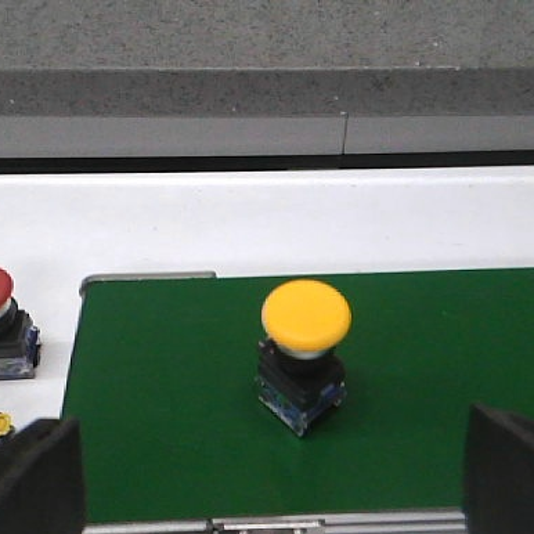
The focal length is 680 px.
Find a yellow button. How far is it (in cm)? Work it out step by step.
Location: (305, 314)
Opposite edges: (262, 316), (350, 316)
Span in the image = 350 - 262 = 88 px
True span ≈ 3.8 cm
Depth = focal length · true span / span in the image = 680 · 3.8 / 88 = 29.4 cm
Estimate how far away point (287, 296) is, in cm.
29.1
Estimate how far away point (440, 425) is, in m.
0.338
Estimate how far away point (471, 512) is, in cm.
11.5
